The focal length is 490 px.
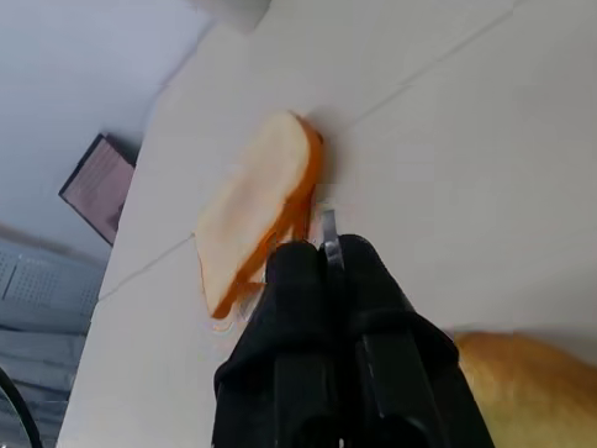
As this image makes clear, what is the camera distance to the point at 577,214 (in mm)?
172

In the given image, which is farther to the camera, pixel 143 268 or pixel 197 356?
pixel 143 268

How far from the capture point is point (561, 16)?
0.680 feet

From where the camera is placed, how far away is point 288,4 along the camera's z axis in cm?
48.4

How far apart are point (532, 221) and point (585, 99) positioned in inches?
1.94

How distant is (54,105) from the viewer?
0.87 meters

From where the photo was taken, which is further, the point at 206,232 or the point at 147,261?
the point at 147,261

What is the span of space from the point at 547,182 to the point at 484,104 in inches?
2.18

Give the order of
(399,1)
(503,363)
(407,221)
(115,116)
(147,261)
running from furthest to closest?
(115,116) > (147,261) > (399,1) > (407,221) > (503,363)

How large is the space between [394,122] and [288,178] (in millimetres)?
71

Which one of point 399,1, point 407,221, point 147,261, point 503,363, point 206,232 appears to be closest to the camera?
point 503,363

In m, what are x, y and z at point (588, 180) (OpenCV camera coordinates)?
(0.100, -0.015, 0.173)

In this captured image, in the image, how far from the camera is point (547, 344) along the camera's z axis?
14.9cm

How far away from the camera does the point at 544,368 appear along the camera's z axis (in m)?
0.14

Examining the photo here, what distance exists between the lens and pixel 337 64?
35.4 cm

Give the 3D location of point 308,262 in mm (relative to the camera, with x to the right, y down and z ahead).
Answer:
(2, 7, 85)

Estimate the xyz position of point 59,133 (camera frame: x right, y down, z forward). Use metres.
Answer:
(-0.473, -0.178, 0.939)

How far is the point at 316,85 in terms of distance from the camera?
36.9 centimetres

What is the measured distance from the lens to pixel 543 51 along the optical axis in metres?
0.21

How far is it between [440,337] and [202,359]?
316 millimetres

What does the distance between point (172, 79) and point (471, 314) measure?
27.57 inches

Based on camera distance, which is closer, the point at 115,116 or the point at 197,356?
the point at 197,356

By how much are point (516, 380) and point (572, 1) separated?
0.517 feet
